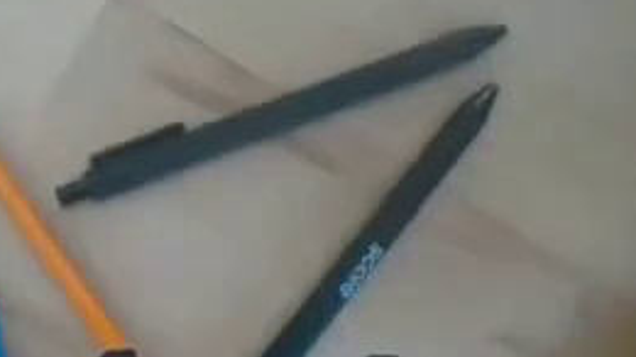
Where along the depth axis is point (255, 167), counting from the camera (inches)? 9.6 in
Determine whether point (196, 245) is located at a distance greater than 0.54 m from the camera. no
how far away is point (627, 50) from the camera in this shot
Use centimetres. 27.5 cm
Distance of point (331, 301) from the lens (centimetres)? 23.7 cm
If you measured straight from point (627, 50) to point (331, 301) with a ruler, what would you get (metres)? 0.126 m
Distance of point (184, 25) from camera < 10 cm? no
